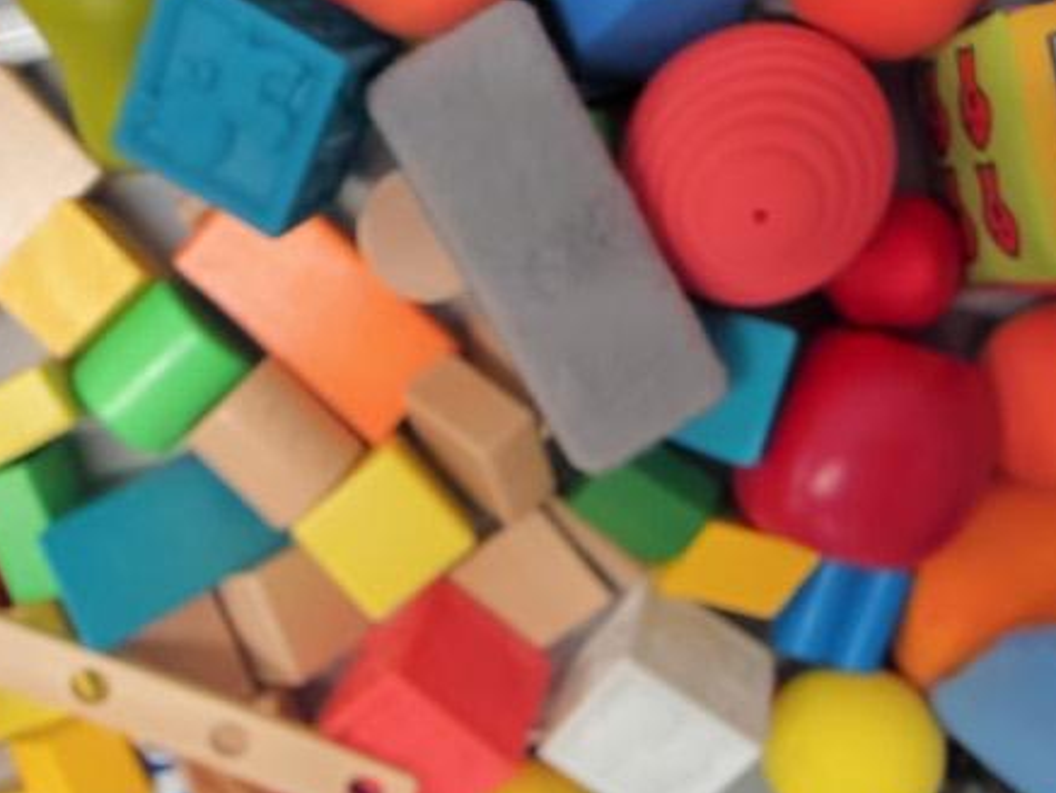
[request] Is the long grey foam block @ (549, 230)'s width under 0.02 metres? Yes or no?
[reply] no
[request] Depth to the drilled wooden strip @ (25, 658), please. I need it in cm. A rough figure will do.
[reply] It's 42 centimetres away.
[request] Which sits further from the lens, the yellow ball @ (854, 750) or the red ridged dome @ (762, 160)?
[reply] The more distant is the yellow ball.
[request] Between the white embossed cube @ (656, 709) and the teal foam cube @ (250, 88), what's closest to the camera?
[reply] The teal foam cube, I think.
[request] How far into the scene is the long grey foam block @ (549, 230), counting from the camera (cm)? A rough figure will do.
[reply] It's 35 centimetres away.
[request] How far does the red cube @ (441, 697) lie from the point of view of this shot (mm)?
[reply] The camera is 405 millimetres from the red cube @ (441, 697).
